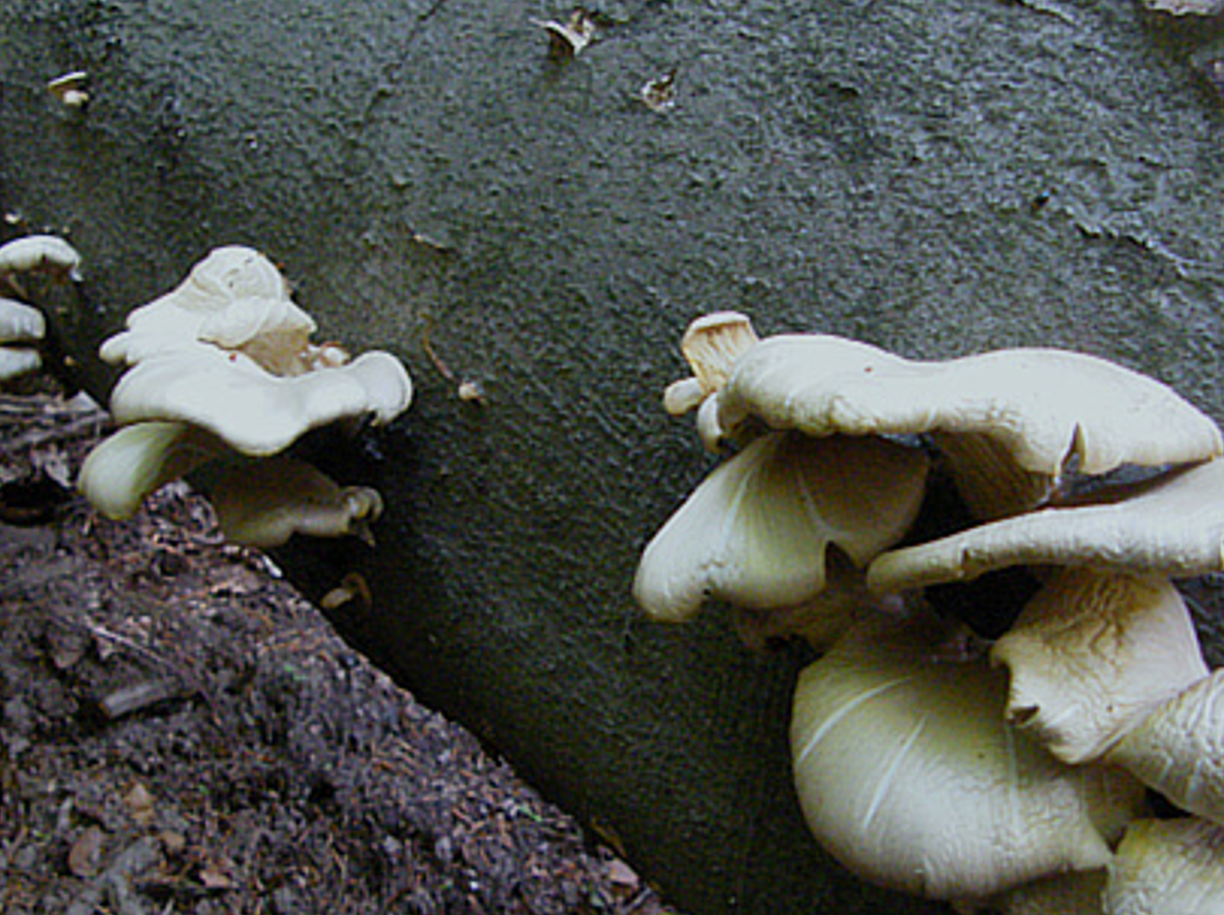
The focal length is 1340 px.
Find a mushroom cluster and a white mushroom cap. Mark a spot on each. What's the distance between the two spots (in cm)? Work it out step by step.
Mushroom cluster: pixel (1053, 677), depth ~ 31.8 cm
White mushroom cap: pixel (971, 409), depth ~ 31.4 cm
Offset in the image plane ~ 6.7 cm
Depth offset = 31.8 - 31.4 = 0.4 cm
Total distance = sqrt(offset in the image plane**2 + depth offset**2) = sqrt(6.7**2 + 0.4**2) = 6.7 cm
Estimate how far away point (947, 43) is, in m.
0.41
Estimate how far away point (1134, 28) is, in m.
0.39
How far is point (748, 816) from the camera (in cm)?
43.0
